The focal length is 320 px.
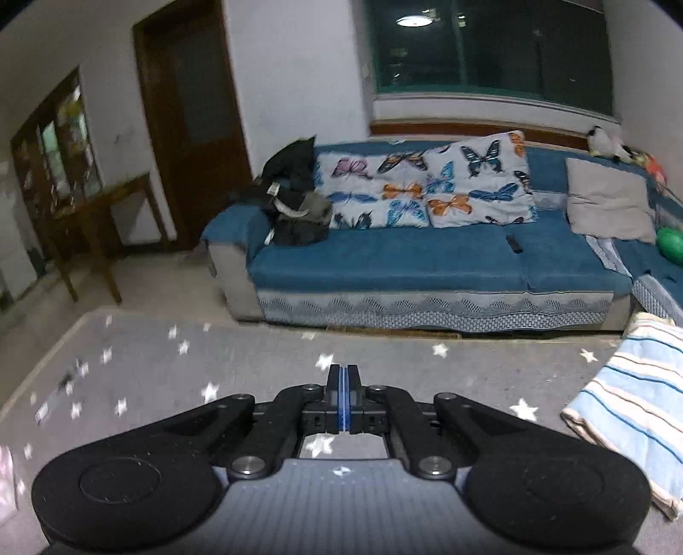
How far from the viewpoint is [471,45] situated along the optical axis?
5.179ft

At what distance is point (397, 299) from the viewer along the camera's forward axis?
1143mm

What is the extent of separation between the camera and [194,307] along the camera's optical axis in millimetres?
1630

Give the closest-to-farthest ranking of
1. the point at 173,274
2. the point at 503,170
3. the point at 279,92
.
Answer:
the point at 503,170, the point at 279,92, the point at 173,274

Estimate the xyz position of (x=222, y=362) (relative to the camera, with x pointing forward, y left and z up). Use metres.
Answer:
(0.379, 0.150, -0.083)

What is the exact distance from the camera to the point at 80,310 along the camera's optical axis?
5.906 feet

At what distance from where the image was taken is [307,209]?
137.0cm

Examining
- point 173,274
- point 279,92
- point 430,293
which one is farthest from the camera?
point 173,274

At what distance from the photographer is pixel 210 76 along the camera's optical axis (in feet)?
5.298

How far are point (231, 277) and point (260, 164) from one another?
923 millimetres

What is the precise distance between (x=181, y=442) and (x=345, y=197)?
5.076 ft

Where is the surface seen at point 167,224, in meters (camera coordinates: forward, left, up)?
(2.202, 1.355, 0.570)

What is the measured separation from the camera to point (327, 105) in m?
1.560

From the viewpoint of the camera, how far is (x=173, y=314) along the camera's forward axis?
1614 mm

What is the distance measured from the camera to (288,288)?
122.5 cm

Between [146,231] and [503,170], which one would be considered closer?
[503,170]

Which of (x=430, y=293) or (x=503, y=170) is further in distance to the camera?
(x=503, y=170)

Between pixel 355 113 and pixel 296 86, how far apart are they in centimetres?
38.0

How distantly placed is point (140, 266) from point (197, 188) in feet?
2.721

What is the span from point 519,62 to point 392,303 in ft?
6.770

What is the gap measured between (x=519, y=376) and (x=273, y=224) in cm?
127.9

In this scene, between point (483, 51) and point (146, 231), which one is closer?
point (483, 51)

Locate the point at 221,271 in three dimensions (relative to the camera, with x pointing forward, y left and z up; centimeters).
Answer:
(127.7, 50.1, 10.9)
